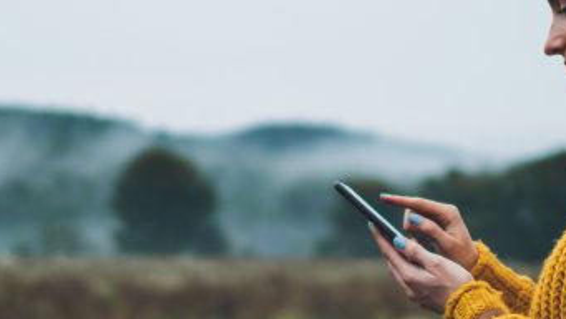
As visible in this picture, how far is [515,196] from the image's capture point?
5987cm

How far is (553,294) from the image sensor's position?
6.16 ft

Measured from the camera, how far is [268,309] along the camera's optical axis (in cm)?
1501

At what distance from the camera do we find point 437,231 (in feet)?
7.84

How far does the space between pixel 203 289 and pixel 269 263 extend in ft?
56.4

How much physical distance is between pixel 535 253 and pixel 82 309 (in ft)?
126

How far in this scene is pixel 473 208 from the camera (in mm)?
62433

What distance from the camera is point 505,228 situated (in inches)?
2242

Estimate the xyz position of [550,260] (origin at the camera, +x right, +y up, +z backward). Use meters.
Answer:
(0.58, -0.22, -1.94)

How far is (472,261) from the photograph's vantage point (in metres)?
2.43

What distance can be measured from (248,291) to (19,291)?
4705mm

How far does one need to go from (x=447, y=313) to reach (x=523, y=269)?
2875 cm

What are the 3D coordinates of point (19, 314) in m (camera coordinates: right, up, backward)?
(-3.80, -2.24, -12.35)

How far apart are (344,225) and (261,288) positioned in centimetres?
6016

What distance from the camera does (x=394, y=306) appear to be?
54.0 feet

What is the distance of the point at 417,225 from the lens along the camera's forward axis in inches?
92.2

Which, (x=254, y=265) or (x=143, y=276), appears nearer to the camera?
(x=143, y=276)

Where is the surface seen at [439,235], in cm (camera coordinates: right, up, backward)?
(42, -21, -240)

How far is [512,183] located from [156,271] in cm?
4085
